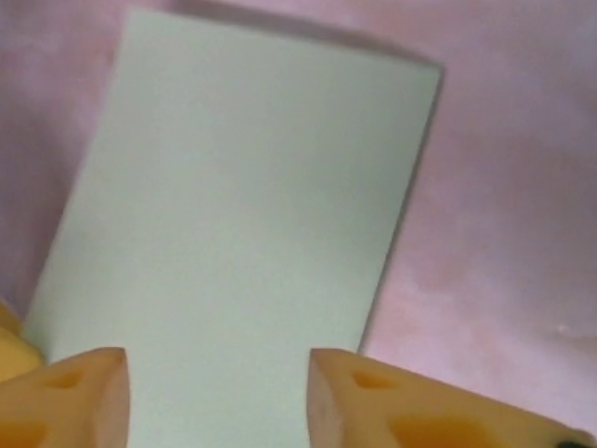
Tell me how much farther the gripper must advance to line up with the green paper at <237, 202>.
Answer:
8.8 cm.
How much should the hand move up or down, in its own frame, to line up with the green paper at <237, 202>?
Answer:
2.2 cm down.
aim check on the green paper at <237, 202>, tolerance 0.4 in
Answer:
No.
